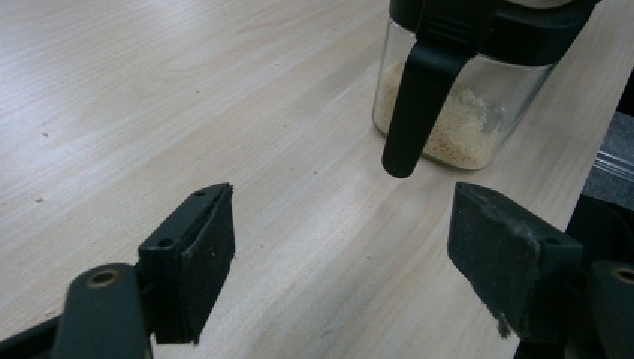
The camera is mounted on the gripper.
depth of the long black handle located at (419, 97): 123 millimeters
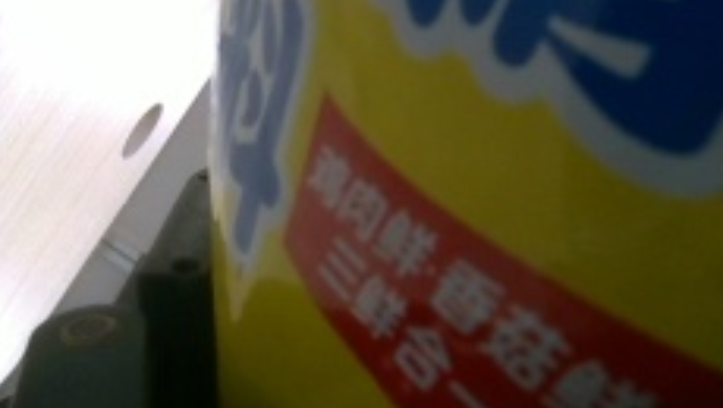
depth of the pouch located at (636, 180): 47 millimeters
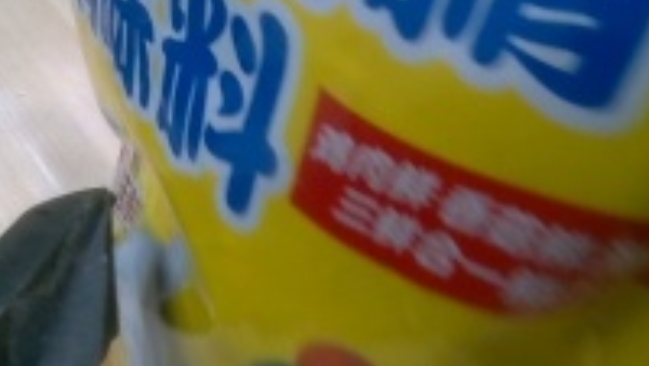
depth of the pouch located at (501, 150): 58 millimeters
